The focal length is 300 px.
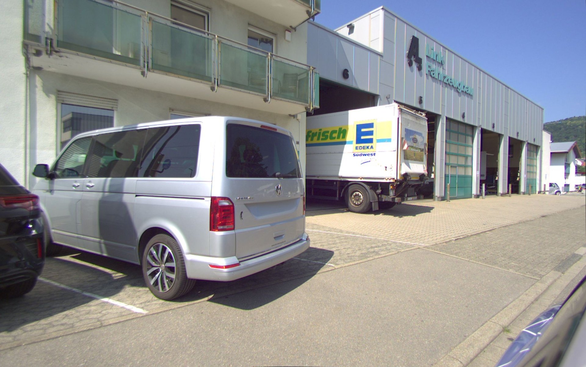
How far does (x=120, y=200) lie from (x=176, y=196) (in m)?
0.94

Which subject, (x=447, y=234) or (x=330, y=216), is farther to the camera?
(x=330, y=216)

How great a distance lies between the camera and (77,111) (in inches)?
254

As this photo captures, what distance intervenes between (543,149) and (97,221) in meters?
39.2

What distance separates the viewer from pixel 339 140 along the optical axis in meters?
11.3

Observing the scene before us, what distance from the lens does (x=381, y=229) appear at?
25.7 feet

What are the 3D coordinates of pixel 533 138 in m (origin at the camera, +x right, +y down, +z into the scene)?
(22.84, -3.71, 28.33)

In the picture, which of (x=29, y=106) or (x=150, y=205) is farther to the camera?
(x=29, y=106)

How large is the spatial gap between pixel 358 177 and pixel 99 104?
7.96 metres

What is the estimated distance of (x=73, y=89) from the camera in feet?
20.5

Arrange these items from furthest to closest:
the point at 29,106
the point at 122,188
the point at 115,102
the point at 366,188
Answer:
1. the point at 366,188
2. the point at 115,102
3. the point at 29,106
4. the point at 122,188

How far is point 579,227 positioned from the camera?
9685 millimetres

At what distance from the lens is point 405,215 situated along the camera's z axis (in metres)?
10.6

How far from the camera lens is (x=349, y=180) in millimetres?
11685

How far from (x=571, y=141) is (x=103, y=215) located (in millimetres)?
54799

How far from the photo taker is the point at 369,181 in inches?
423

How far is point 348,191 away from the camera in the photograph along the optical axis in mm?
11131

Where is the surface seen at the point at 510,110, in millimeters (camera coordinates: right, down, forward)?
(17662, -5341, 24215)

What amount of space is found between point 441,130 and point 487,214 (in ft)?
22.0

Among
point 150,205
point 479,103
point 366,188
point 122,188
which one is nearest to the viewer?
point 150,205

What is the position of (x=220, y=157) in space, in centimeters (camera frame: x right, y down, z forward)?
(-66, -21, 293)

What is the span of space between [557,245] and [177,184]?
8.22m

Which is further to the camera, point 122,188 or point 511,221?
point 511,221
